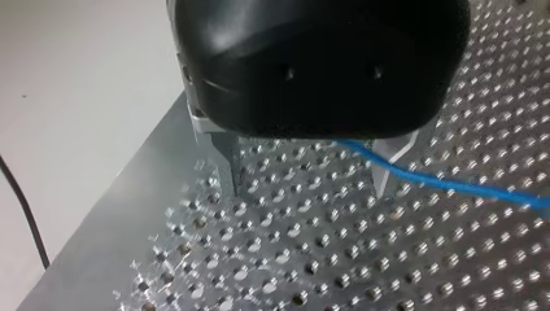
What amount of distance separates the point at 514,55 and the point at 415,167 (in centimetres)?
17.2

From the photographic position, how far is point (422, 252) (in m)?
0.256

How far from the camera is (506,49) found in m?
0.364

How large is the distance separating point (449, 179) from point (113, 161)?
0.247 metres

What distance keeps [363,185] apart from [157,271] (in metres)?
0.151

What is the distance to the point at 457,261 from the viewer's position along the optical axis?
0.831ft

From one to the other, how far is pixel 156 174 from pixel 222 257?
81mm

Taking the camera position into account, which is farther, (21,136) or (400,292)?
(21,136)

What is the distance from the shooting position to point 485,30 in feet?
1.244

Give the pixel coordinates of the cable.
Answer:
(448,185)

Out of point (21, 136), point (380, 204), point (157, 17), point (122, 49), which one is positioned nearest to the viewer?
point (380, 204)

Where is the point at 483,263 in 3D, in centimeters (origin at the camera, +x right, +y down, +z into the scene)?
(13.0, 6.1, 25.2)

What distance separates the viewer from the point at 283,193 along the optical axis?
278 mm

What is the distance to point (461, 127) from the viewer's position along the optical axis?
31.3 centimetres

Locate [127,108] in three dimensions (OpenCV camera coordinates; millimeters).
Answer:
(-125, -49, 325)

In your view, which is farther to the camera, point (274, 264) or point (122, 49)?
point (122, 49)

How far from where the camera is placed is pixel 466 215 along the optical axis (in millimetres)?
271

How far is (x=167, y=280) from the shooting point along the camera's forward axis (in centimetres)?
24.4
